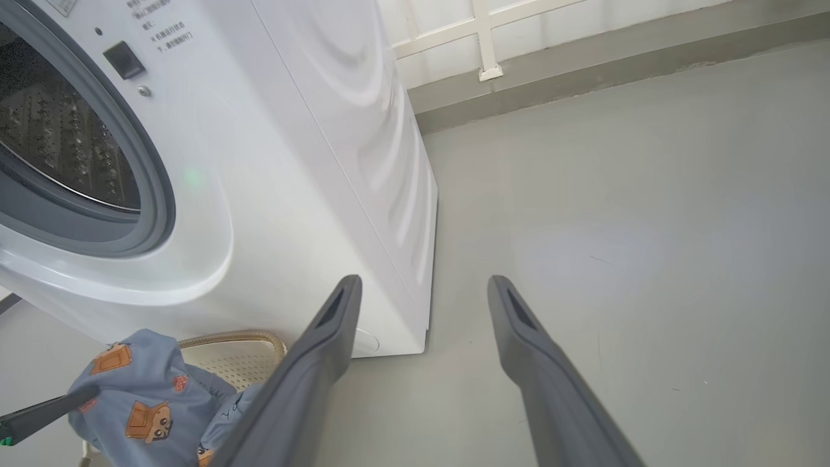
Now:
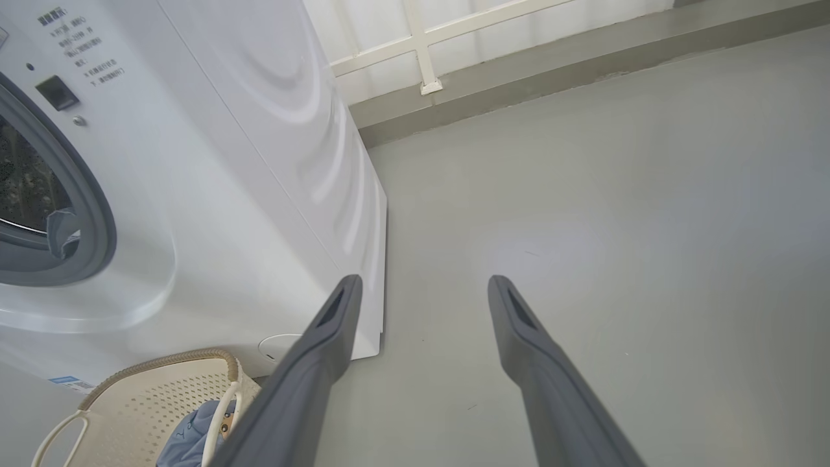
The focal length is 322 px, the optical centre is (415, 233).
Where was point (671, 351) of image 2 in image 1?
[764, 386]
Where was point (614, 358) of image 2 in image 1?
[695, 387]
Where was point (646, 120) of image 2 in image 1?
[738, 118]
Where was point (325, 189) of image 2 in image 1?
[383, 176]
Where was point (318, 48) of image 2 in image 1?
[381, 27]
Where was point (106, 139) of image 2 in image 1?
[170, 112]
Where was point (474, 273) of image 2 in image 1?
[531, 276]
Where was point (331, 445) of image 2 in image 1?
[371, 442]
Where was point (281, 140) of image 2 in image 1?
[344, 121]
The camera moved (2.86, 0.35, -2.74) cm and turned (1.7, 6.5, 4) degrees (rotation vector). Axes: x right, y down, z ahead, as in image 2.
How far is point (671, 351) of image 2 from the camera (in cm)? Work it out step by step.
Same point in image 1: (764, 386)
Lens distortion: too large to triangulate
Estimated depth ≈ 37.3 cm
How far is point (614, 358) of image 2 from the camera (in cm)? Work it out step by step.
Same point in image 1: (695, 387)
Lens distortion: too large to triangulate
Estimated depth ≈ 38.7 cm
